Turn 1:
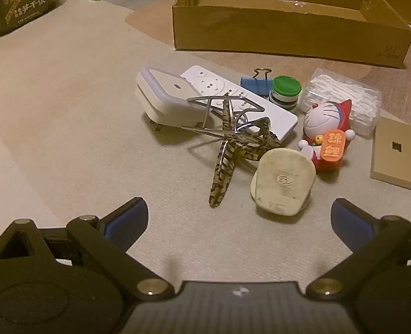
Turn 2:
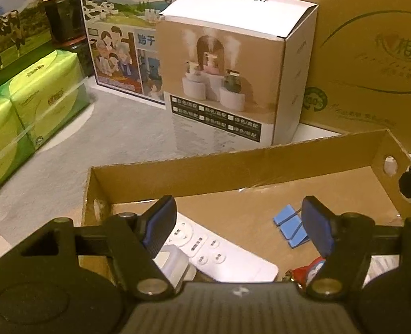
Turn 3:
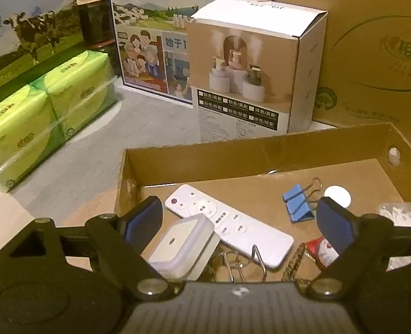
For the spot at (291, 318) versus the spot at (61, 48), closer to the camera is the spot at (291, 318).
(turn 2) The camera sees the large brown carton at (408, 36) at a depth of 258 millimeters.
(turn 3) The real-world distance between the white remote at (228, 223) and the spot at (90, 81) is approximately 316 millimeters.
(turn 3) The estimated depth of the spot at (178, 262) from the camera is 236 millimeters.
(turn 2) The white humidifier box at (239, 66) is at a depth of 251 millimeters.
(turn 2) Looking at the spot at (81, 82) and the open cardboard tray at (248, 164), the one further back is the spot at (81, 82).
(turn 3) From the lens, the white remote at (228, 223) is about 306 millimeters away.
